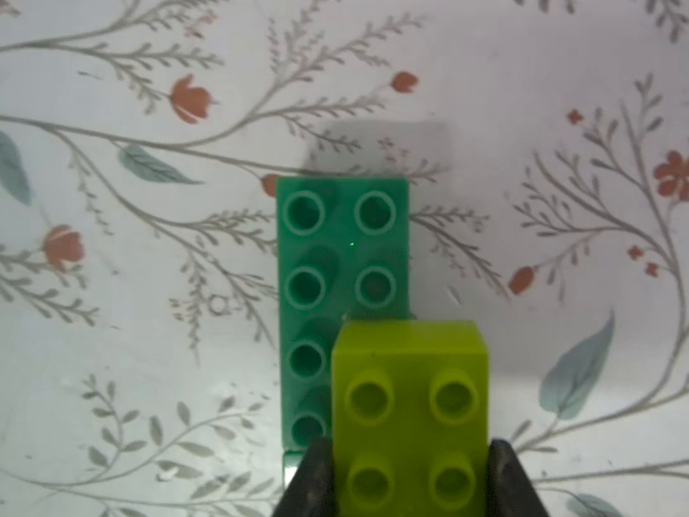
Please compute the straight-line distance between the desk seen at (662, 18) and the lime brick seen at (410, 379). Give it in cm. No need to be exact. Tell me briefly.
Looks like 11 cm.
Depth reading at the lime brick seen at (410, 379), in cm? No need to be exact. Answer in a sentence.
It's roughly 8 cm from the lens.
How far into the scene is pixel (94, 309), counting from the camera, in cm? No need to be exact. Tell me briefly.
14 cm, roughly.
